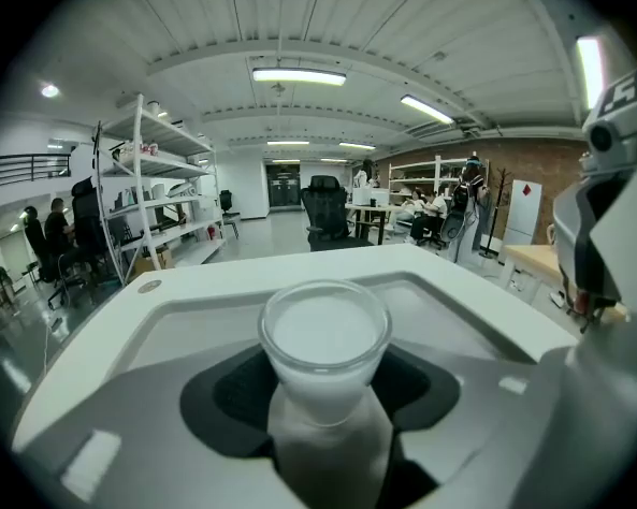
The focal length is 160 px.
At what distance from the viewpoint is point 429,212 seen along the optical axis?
237.7 cm

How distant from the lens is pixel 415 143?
368.9cm

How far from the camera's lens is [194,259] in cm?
191.1

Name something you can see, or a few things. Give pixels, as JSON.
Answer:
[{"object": "cup", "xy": [324, 348]}]

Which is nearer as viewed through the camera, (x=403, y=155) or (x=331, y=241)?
(x=331, y=241)

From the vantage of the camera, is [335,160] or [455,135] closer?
[455,135]

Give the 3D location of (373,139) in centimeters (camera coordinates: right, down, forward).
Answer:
(159.3, -347.6, 413.1)

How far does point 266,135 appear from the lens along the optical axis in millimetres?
3907

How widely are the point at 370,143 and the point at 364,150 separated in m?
0.329

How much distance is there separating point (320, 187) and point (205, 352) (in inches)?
60.00

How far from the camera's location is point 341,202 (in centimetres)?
154.8

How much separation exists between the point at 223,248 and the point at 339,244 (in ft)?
7.687

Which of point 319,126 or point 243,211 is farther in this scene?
point 243,211

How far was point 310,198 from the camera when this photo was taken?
1434 millimetres

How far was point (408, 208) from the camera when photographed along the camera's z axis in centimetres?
279.4

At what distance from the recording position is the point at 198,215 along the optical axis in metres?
2.350

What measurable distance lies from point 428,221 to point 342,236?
1830 mm

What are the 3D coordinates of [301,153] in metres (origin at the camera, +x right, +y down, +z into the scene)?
(-0.552, -3.144, 4.575)
